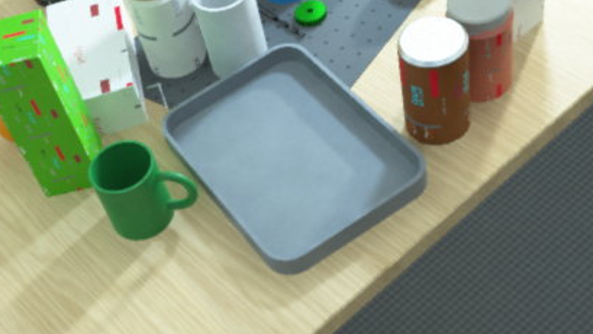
the depth at the spot at (94, 115) in cm? Round it.
109

what's the real distance the gear at (310, 13) to the jar at (163, 15)
(in cm) Round it.
19

Find the depth of the gear at (310, 13). (in cm) Round it.
117

the depth at the spot at (144, 80) in cm? Round it.
116

Is distance camera to the spot at (121, 108) smaller than 200 centimeters? (yes/no)
Yes.

What's the depth to the jar at (163, 15) in cm? Round it.
107

How far from the camera would you say the spot at (51, 129) is in cm? Round it.
99

Check whether the distance from the camera to the spot at (531, 153) is below 130 centimeters. (yes/no)
Yes.

